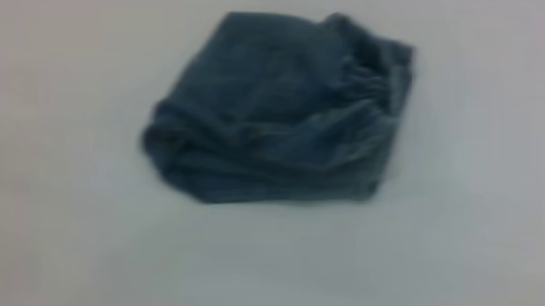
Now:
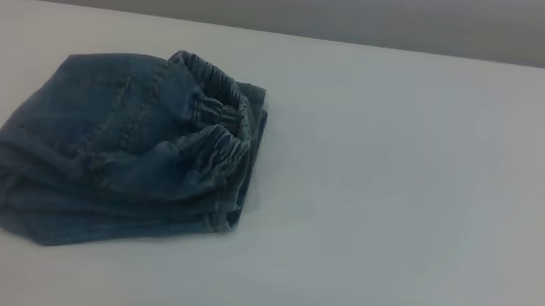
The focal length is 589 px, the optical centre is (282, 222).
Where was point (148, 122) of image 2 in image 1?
[299, 91]
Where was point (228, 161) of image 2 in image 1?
[374, 137]
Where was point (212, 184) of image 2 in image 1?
[357, 156]
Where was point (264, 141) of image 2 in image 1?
[410, 104]
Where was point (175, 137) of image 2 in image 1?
[325, 108]
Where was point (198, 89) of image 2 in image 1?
[349, 59]
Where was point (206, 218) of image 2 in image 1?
[348, 186]
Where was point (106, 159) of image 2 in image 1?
[262, 130]
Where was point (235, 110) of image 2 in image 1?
[384, 78]
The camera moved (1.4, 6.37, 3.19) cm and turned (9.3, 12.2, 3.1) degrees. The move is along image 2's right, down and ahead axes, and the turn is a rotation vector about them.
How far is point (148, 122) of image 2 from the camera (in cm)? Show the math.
Same point in image 1: (299, 91)
Lens distortion: small
Without the rotation = (299, 91) rotated by (-9.3, -12.2, -3.1) degrees = (169, 190)
Parallax in y = 190 − 122 = 68 px
Pixels from centre = 190 − 222 = -32 px
Depth = (focal length × move down − pixels from centre × move ahead) ÷ parallax = (589 × 6.37 − (-32) × 3.19) ÷ 68 = (3751.93 − (-102.08)) ÷ 68 = 3854.01 ÷ 68 = 56.7 cm
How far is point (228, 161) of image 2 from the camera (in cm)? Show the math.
Same point in image 1: (374, 137)
Lens distortion: small
Without the rotation = (374, 137) rotated by (-9.3, -12.2, -3.1) degrees = (245, 232)
Parallax in y = 232 − 161 = 71 px
Pixels from centre = 232 − 222 = 10 px
Depth = (focal length × move down − pixels from centre × move ahead) ÷ parallax = (589 × 6.37 − 10 × 3.19) ÷ 71 = (3751.93 − 31.9) ÷ 71 = 3720.03 ÷ 71 = 52.4 cm
